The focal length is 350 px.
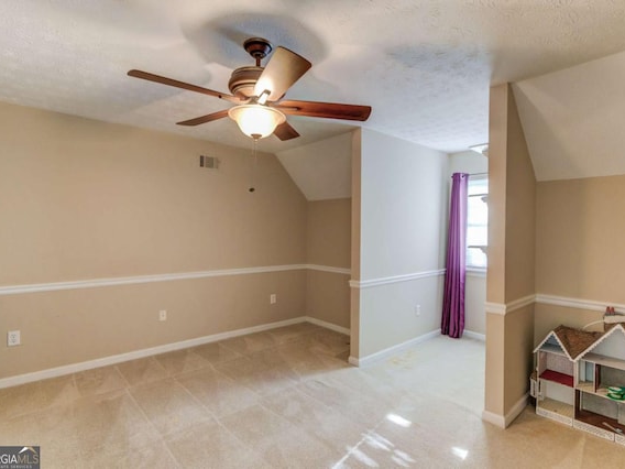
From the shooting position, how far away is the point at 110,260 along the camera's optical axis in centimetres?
363

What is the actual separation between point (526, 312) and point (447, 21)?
2.26 meters

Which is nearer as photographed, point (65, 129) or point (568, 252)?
point (568, 252)

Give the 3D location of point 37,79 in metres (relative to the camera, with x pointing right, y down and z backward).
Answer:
(-1.97, -1.11, -2.55)

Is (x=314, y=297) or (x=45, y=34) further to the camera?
(x=314, y=297)

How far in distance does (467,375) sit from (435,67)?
109 inches

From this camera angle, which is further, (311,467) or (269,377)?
(269,377)

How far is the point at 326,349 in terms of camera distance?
4.01m

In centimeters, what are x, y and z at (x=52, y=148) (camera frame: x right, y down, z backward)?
(-240, -80, -327)

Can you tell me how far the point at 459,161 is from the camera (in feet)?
14.9

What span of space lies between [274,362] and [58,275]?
7.32ft

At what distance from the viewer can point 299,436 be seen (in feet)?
7.70

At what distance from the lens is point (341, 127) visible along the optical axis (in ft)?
11.5

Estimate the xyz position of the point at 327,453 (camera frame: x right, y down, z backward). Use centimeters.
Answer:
(10, 137, -217)

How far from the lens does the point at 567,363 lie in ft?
8.67

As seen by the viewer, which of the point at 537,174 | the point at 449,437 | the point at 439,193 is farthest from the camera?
the point at 439,193

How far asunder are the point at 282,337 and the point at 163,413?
194 centimetres

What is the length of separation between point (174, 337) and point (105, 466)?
6.52 feet

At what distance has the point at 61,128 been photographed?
130 inches

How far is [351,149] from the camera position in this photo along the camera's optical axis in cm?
389

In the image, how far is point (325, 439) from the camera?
2303 mm

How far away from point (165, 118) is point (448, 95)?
260 cm

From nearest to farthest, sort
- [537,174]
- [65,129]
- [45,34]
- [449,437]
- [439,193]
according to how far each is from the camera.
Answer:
[45,34] → [449,437] → [537,174] → [65,129] → [439,193]
